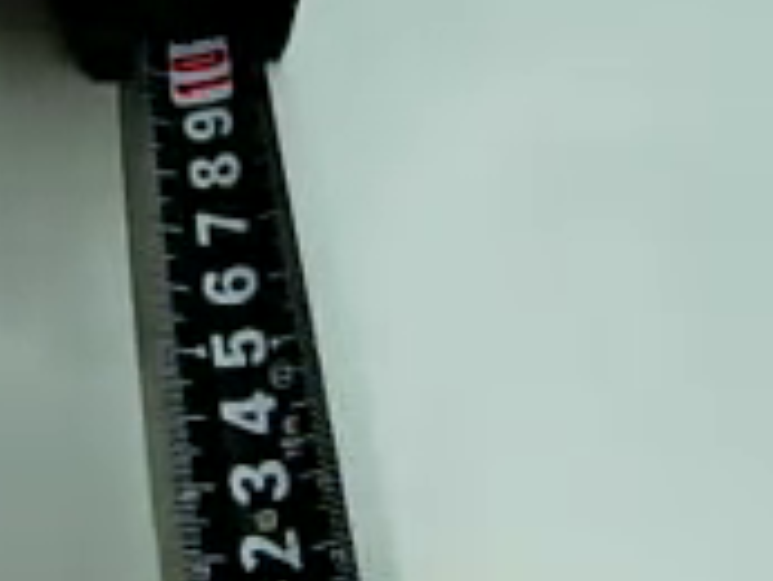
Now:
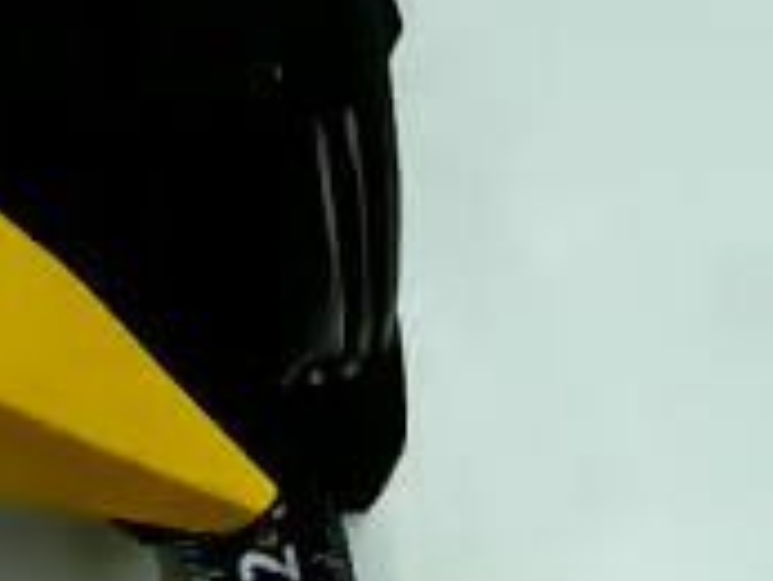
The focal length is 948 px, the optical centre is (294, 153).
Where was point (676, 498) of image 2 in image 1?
[568, 99]
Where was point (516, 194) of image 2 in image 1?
out of view
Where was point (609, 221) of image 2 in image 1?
out of view
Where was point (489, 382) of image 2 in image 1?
[407, 1]
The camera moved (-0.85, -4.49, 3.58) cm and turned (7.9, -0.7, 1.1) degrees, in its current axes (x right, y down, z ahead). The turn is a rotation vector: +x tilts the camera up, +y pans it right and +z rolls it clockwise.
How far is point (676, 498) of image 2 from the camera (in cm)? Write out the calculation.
In image 1: (568, 99)
Lens distortion: too large to triangulate
Estimated depth: about 14.3 cm
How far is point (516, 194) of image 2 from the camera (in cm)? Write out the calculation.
In image 1: out of view, so can't triangulate
Estimated depth: about 18.2 cm
